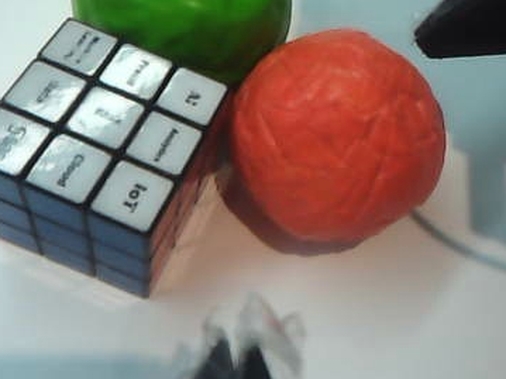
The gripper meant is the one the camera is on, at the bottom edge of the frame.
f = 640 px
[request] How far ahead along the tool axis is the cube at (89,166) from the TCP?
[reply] 80 millimeters
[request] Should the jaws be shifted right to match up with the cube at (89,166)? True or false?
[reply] false
